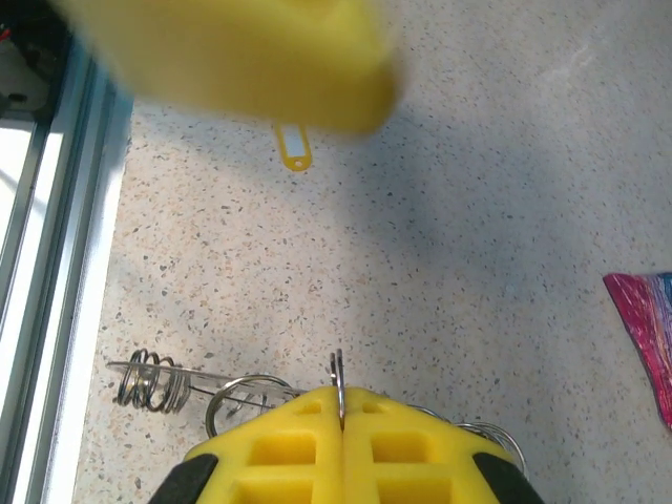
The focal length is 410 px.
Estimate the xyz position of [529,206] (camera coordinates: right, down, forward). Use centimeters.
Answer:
(16.4, -4.3, 34.9)

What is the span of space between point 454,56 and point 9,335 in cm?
41.8

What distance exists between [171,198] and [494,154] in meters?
0.269

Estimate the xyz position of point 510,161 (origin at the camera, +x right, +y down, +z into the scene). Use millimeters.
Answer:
(154, -84, 364)

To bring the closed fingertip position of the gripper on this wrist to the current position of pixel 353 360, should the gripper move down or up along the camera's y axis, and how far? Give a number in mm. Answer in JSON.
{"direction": "down", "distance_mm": 32}

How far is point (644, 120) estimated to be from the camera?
0.432 m

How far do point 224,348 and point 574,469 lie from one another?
0.244m

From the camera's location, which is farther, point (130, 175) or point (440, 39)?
point (440, 39)

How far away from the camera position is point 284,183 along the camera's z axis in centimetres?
30.1

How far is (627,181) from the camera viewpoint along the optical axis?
390mm

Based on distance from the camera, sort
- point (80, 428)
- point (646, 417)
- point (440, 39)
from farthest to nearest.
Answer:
point (440, 39)
point (646, 417)
point (80, 428)

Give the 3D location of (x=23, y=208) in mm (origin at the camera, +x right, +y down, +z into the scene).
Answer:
(-194, -30, 252)

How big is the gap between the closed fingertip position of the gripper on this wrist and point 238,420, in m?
0.164

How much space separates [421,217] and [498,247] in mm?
67

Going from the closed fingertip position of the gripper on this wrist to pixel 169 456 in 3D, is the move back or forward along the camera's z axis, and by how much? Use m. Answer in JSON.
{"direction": "forward", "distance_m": 0.127}

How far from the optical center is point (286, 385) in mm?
247

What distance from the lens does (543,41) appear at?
44.3 cm

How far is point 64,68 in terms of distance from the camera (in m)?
0.294

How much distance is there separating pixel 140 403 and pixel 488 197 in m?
0.293

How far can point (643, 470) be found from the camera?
282 millimetres

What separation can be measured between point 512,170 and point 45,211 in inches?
14.02

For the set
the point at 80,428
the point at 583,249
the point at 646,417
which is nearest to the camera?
the point at 80,428

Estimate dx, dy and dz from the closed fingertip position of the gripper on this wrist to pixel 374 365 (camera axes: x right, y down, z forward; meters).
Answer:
(0.022, 0.036, 0.173)

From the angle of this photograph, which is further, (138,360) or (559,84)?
(559,84)

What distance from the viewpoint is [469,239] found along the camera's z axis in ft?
1.053

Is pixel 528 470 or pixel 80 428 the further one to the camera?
pixel 528 470

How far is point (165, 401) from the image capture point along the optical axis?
0.752ft
